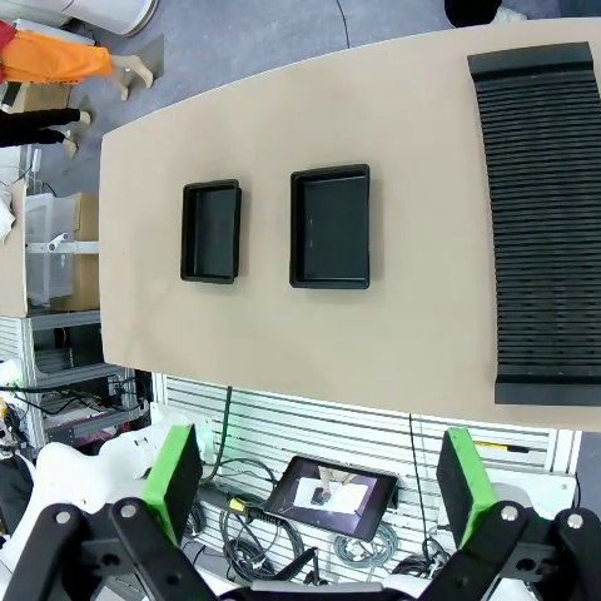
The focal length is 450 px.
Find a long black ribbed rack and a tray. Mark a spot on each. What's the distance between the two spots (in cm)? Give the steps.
Long black ribbed rack: pixel (545, 134), depth ≈ 51.5 cm
Tray: pixel (328, 197), depth ≈ 71.3 cm
Gap in the image plane ≈ 29.2 cm
Depth gap = 71.3 - 51.5 = 19.8 cm
Total distance = √(gap in the image plane² + depth gap²) = √(29.2² + 19.8²) = 35.3 cm
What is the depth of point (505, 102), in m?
0.537
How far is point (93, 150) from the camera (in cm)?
244.2
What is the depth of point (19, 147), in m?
2.928
